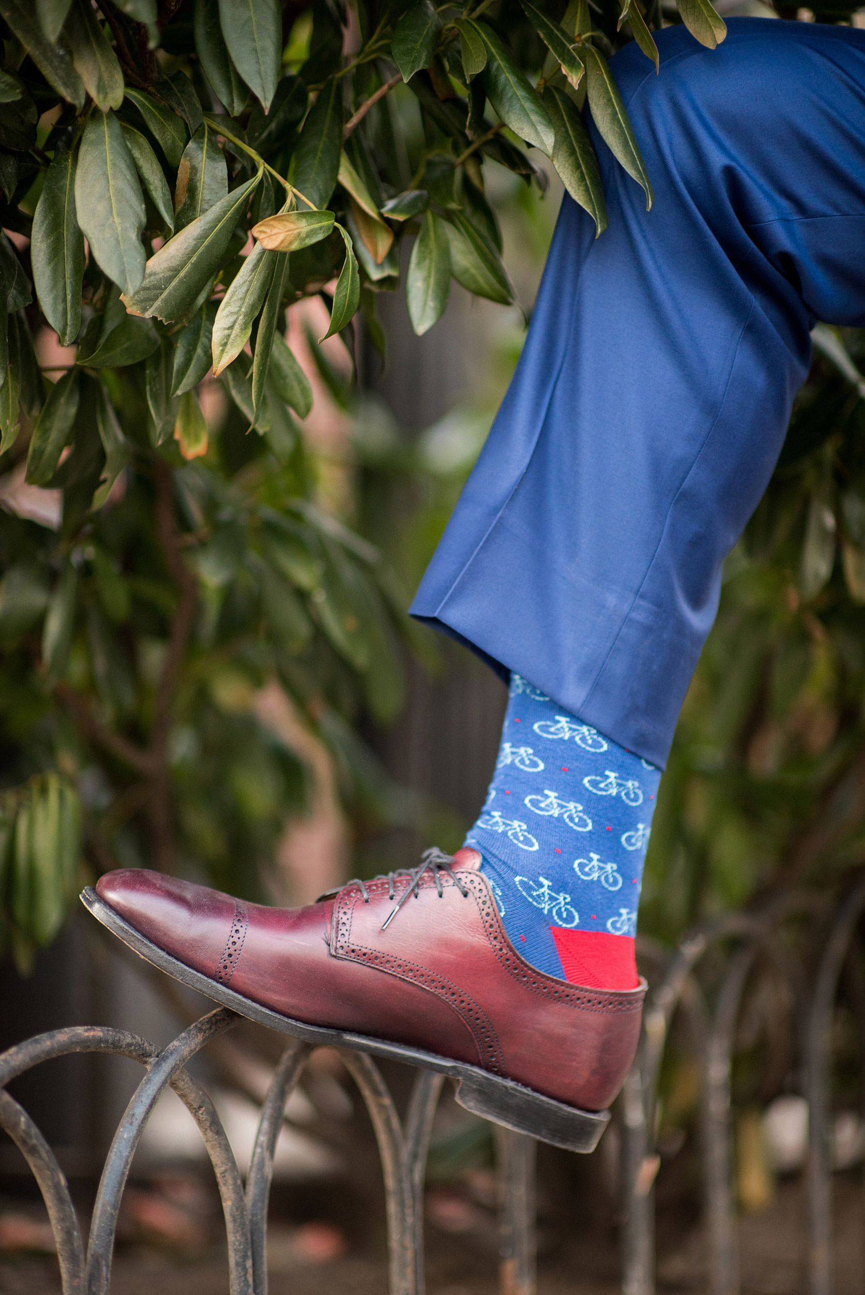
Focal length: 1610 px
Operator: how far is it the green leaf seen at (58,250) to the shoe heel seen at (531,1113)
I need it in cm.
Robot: They're about 51.1 centimetres apart.
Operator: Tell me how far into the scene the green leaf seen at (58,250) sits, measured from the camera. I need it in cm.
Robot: It's about 77.5 centimetres away.
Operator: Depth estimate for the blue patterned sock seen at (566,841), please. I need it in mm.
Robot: It's about 865 millimetres away.
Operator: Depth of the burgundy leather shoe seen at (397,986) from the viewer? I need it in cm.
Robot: Estimated at 84.5 centimetres.
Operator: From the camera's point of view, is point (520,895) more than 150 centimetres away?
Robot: no
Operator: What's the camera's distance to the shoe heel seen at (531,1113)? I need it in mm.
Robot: Close to 876 millimetres.
